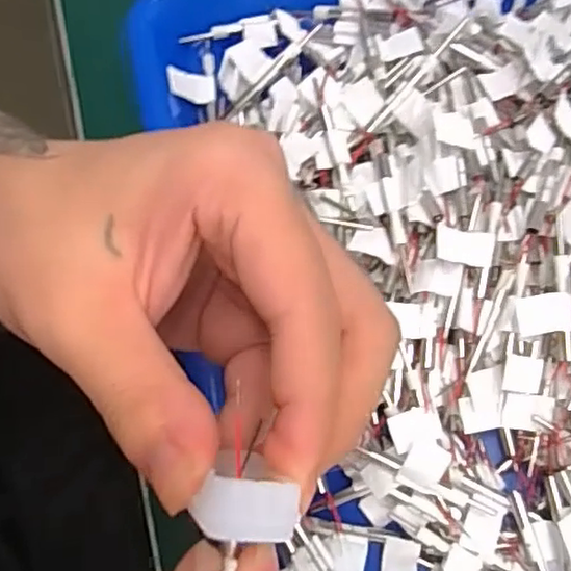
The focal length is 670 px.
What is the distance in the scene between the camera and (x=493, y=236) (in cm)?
25.2

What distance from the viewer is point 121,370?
0.508 ft

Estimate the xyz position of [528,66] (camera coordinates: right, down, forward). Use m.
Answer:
(0.100, -0.089, 0.266)

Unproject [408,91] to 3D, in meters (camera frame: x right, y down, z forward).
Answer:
(0.051, -0.078, 0.273)

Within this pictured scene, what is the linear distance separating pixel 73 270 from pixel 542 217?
17.1 centimetres

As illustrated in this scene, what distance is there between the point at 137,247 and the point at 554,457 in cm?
17.4

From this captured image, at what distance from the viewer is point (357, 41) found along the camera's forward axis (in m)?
0.318

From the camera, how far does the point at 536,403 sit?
0.806ft

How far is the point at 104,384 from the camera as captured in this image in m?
0.154

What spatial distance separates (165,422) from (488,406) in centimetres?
14.7

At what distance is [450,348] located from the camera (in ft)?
0.858

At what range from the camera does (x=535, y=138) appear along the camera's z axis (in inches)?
9.84

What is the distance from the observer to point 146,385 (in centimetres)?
15.2

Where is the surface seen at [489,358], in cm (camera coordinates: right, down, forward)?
(8.0, 2.9, 25.4)

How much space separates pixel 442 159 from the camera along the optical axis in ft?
0.869
